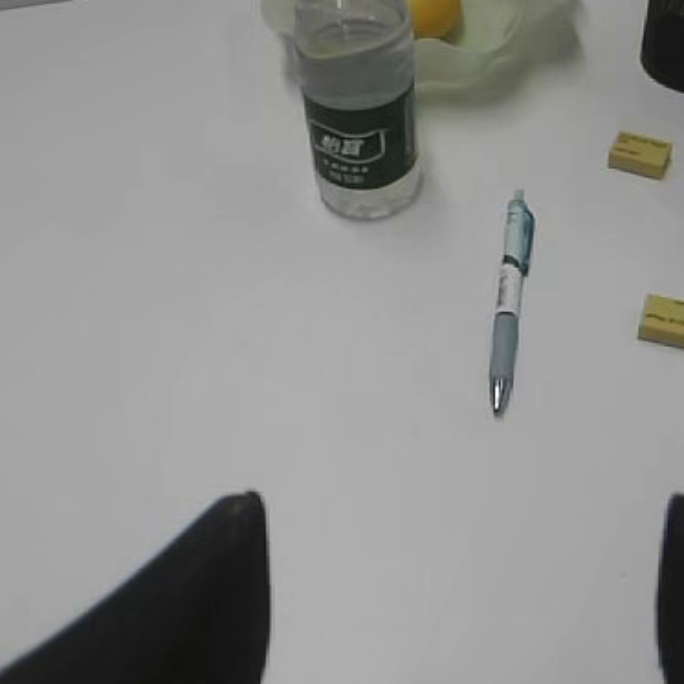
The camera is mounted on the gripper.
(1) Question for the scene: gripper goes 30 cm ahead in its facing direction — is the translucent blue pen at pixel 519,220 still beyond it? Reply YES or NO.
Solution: YES.
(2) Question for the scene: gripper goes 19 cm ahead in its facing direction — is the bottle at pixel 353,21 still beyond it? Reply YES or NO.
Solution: YES.
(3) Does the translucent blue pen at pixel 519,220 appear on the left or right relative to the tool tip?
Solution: Right.
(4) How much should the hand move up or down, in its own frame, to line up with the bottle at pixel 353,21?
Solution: Up: 5.4 cm.
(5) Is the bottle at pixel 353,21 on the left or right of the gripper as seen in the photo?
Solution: Left.
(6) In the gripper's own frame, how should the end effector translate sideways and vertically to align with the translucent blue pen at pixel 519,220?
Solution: Right: 3.8 cm, then down: 5.1 cm.
